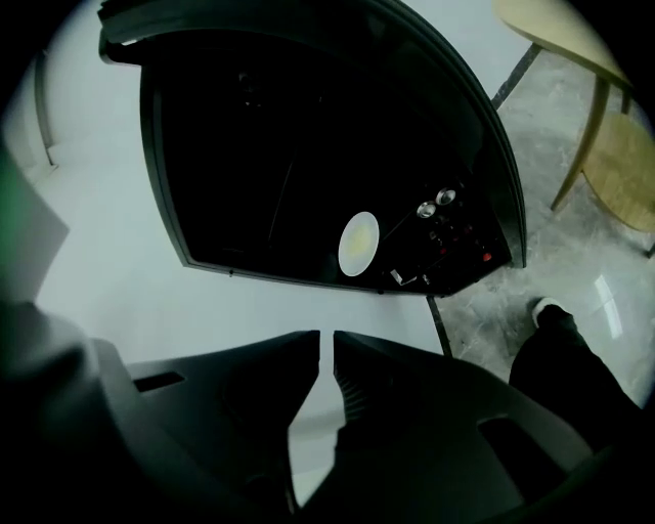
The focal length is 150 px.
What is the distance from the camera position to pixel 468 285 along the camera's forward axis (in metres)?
0.55

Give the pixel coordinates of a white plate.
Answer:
[358,243]

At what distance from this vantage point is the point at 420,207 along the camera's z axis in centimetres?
37.5

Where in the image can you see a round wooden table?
(573, 42)

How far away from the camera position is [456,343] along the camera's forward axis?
55.7 centimetres

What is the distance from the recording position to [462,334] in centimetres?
54.9

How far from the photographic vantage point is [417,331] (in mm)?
524

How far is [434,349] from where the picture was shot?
527mm

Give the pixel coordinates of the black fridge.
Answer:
[277, 155]
